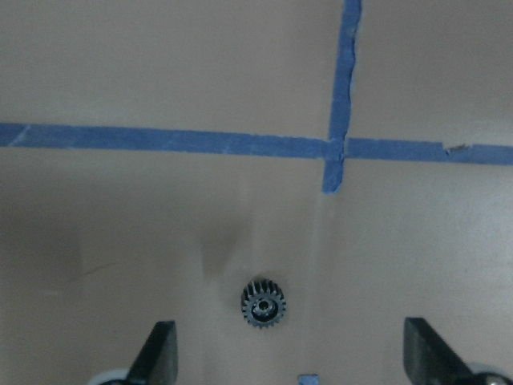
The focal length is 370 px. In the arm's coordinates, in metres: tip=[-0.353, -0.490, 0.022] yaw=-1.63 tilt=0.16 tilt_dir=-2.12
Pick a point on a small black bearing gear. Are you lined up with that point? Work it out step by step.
Small black bearing gear: pixel (262, 300)
Spot straight below the gripper: (277, 301)
Offset right in the picture ≈ -0.007 m
Offset up in the picture ≈ 0.002 m
Picture right, in the arm's axes = (cos(yaw), sin(yaw)) = (cos(-1.63), sin(-1.63)) = (-0.059, -0.998)
Picture up, in the arm's axes = (-sin(yaw), cos(yaw)) = (0.998, -0.059)
Move = offset right * picture right + offset up * picture up = -0.007 * (-0.059, -0.998) + 0.002 * (0.998, -0.059) = (0.002, 0.007) m
Target = tip + move = (-0.353, -0.490) + (0.002, 0.007) = (-0.351, -0.483) m
Distance to move = sqrt(0.002^2 + 0.007^2) = 0.007 m
Lined up (within 0.02 m)? 0.007 < 0.02, so yes
